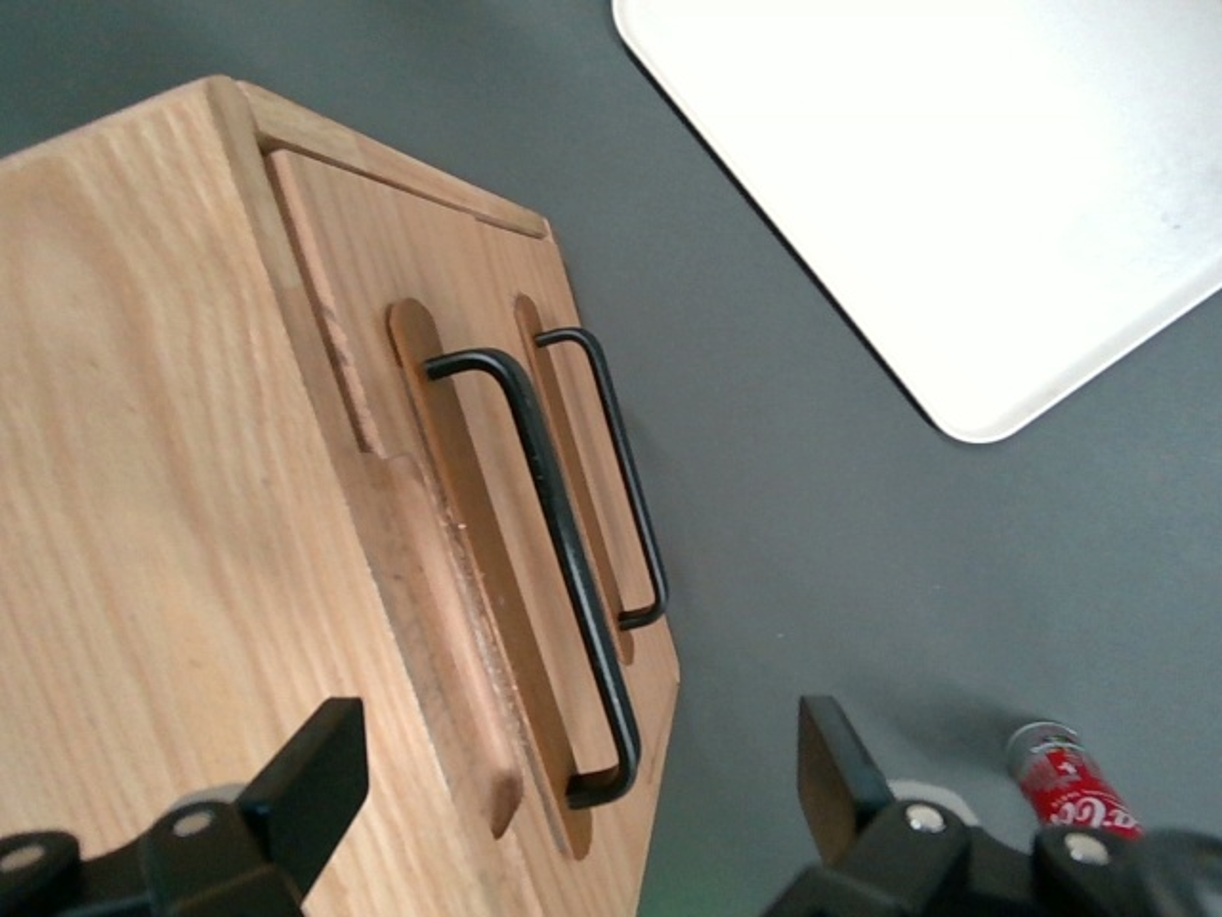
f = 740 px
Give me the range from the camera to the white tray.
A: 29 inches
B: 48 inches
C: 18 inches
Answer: C: 18 inches
